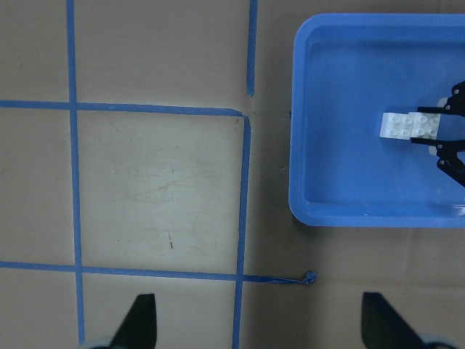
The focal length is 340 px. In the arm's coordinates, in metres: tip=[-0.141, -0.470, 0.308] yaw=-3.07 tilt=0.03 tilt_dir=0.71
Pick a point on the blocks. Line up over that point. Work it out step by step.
Blocks: pixel (410, 125)
Spot straight below the gripper: (249, 187)
Offset right in the picture ≈ 0.206 m
Offset up in the picture ≈ 0.081 m
Picture right, in the arm's axes = (cos(yaw), sin(yaw)) = (cos(-3.07), sin(-3.07)) = (-0.997, -0.072)
Picture up, in the arm's axes = (-sin(yaw), cos(yaw)) = (0.072, -0.997)
Move = offset right × picture right + offset up × picture up = 0.206 × (-0.997, -0.072) + 0.081 × (0.072, -0.997) = (-0.200, -0.096) m
Target = tip + move = (-0.141, -0.470) + (-0.200, -0.096) = (-0.341, -0.566) m
Distance to move = √((-0.200)² + (-0.096)²) = 0.222 m
Lined up already (within 0.02 m)? 0.222 ≥ 0.02, so no
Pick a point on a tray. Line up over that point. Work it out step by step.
Tray: pixel (349, 182)
Spot straight below the gripper: (249, 187)
Offset right in the picture ≈ 0.138 m
Offset up in the picture ≈ 0.005 m
Picture right, in the arm's axes = (cos(yaw), sin(yaw)) = (cos(-3.07), sin(-3.07)) = (-0.997, -0.072)
Picture up, in the arm's axes = (-sin(yaw), cos(yaw)) = (0.072, -0.997)
Move = offset right × picture right + offset up × picture up = 0.138 × (-0.997, -0.072) + 0.005 × (0.072, -0.997) = (-0.137, -0.015) m
Target = tip + move = (-0.141, -0.470) + (-0.137, -0.015) = (-0.278, -0.485) m
Distance to move = √((-0.137)² + (-0.015)²) = 0.138 m
Lined up already (within 0.02 m)? 0.138 ≥ 0.02, so no
